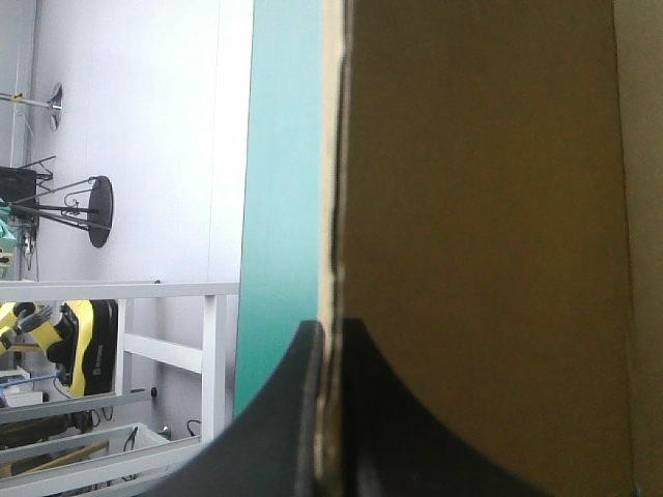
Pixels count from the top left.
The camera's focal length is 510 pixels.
### Compute the depth of the spot at (306, 373) in camera coordinates.
Options: 0.8 in | 1.7 in | 3.6 in | 0.4 in
3.6 in

### Need the farther of the spot at (382, 473) and the spot at (352, 398) from the camera.
Options: the spot at (382, 473) | the spot at (352, 398)
the spot at (352, 398)

### Which is nearer to the camera, would you say: the spot at (241, 438) or the spot at (337, 353)?
Options: the spot at (337, 353) | the spot at (241, 438)
the spot at (241, 438)

